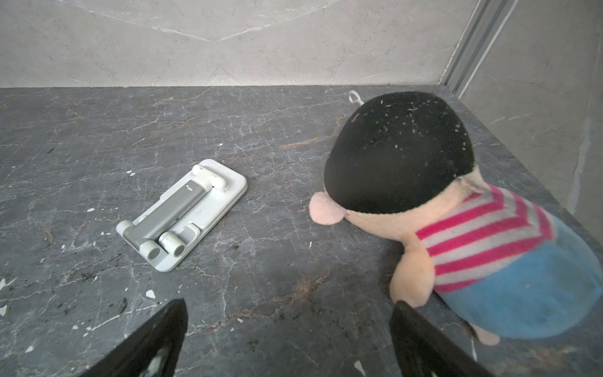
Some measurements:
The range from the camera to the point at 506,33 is 31.9 cm.
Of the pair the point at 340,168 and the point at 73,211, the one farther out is the point at 73,211.
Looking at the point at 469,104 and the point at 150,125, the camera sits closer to the point at 150,125.
